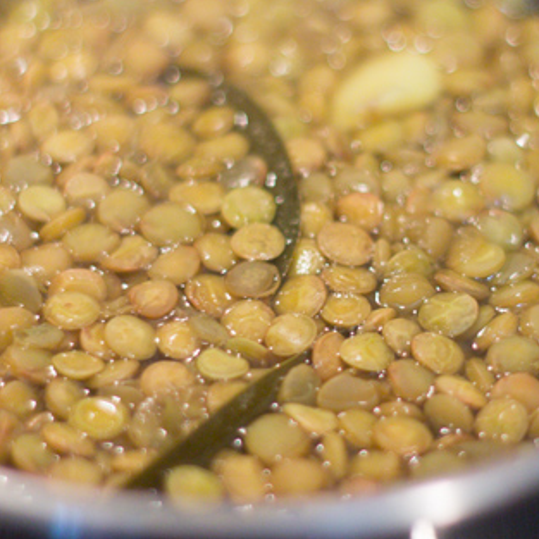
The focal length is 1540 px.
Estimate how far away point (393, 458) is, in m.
0.204
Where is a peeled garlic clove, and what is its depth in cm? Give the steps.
Pixel: (386, 88)
Opposite edges: (331, 111), (438, 68)
Size in pixels = √((438 - 331)² + (111 - 68)²) = 115 px
Physical size ≈ 1.9 cm
Distance from the camera = focal length × physical size / size in pixels = 1540 × 1.9 / 115 = 25.4 cm
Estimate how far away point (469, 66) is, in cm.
26.0
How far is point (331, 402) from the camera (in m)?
0.211
